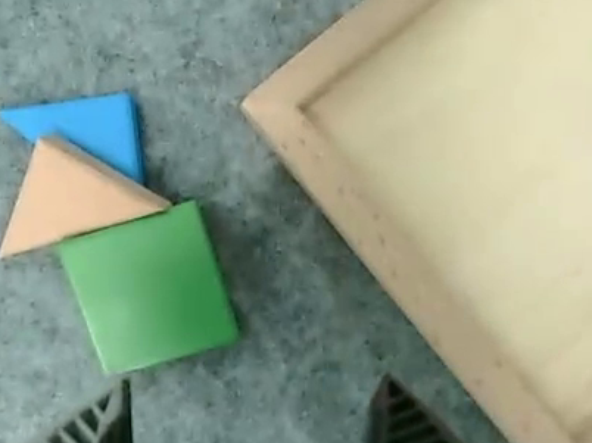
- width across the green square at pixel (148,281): 0.03 meters
